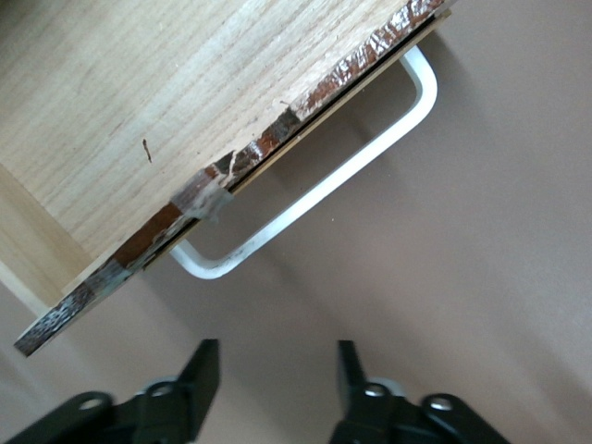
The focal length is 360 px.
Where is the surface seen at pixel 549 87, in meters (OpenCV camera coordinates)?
(0.203, -0.112, 0.287)

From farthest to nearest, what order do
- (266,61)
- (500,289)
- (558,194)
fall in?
(500,289), (558,194), (266,61)

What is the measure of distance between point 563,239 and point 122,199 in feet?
1.167

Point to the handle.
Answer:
[314, 189]

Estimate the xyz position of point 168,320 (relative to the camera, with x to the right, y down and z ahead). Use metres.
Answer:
(-0.139, 0.101, 0.382)

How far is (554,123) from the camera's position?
0.957 ft

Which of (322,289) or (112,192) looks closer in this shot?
(112,192)

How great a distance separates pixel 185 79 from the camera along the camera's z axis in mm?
210

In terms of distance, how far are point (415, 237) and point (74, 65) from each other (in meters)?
0.289

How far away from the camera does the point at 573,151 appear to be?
0.294 meters

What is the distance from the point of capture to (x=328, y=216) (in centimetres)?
33.5

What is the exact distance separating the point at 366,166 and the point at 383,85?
6.9 cm

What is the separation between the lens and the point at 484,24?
0.283 m

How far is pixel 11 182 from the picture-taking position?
0.232 m

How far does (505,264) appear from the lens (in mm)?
322

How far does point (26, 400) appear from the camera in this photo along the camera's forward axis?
1.414 feet

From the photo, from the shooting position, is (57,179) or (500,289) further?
(500,289)

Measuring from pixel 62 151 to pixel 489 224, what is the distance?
337 millimetres
